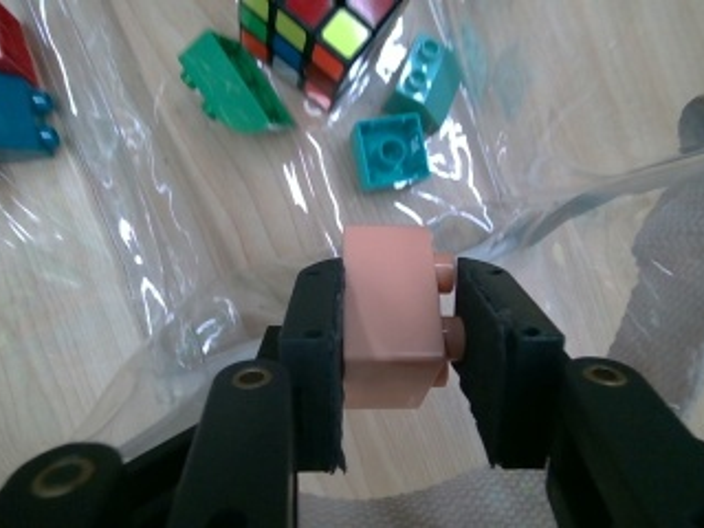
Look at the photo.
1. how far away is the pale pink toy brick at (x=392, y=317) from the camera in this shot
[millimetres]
Maybe 96 millimetres.
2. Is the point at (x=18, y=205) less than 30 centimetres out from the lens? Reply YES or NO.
YES
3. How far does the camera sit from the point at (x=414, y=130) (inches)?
About 9.1 inches.
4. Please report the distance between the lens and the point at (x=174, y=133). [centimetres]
Roughly 23.2 centimetres from the viewpoint.
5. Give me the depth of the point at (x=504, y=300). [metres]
Around 0.084 metres.
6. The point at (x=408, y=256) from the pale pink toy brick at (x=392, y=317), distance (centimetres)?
I get 1.7 centimetres.
